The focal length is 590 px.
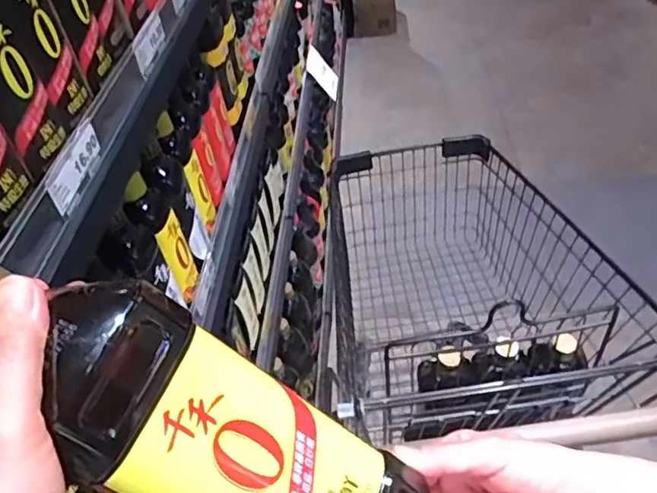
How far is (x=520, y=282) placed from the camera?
3.701 ft

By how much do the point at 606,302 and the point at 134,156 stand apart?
66.8cm

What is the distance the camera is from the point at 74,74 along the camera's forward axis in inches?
19.50

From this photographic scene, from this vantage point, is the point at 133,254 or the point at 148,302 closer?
the point at 148,302

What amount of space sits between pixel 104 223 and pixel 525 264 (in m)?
0.78

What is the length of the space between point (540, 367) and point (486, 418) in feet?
0.54

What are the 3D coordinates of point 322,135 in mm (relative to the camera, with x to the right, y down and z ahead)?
(-19, -373, 1991)

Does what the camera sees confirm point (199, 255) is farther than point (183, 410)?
Yes

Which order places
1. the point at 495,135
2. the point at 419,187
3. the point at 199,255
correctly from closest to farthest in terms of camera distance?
the point at 199,255
the point at 419,187
the point at 495,135

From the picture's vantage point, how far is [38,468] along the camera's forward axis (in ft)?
0.68

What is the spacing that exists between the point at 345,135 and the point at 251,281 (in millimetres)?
1808

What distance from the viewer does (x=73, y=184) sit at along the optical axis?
463 millimetres

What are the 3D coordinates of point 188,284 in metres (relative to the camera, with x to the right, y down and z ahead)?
(-0.176, 0.048, 0.741)

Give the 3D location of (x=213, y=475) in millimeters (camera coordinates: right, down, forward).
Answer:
(-51, 101, 260)

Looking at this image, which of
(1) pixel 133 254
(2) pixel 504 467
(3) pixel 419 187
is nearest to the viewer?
(2) pixel 504 467

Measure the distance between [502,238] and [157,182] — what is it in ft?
2.50

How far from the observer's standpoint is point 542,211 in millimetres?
982

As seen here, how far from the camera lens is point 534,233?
1029mm

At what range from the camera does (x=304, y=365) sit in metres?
1.38

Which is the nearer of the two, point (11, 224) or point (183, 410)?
point (183, 410)

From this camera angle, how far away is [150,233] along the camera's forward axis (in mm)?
650

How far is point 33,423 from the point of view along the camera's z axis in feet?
0.69

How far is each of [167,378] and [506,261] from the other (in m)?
1.04
